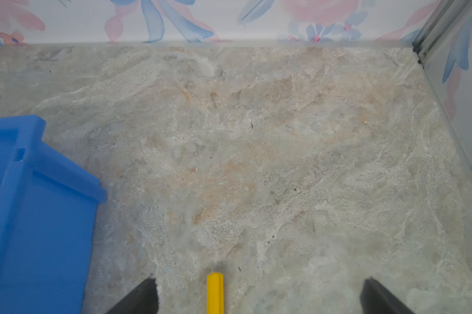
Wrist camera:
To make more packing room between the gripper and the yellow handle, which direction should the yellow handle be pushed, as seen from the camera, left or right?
left

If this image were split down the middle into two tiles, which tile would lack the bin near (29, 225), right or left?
right

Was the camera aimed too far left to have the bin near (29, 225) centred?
no

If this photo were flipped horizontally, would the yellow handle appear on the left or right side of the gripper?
right

